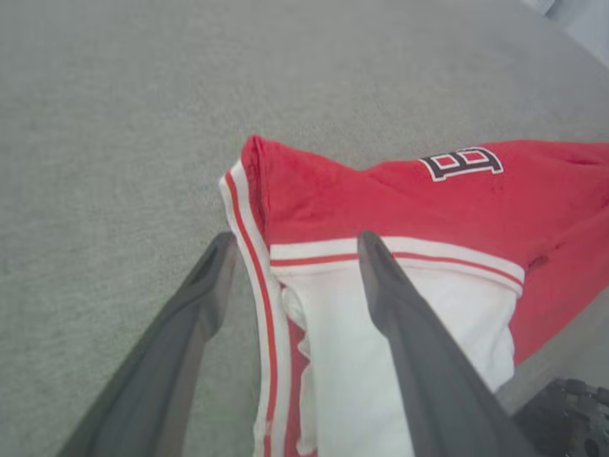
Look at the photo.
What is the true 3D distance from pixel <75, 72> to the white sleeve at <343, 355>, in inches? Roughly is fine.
Roughly 10 inches.

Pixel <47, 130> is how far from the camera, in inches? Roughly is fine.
Roughly 8 inches.

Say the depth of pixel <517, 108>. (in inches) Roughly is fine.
Roughly 12 inches.

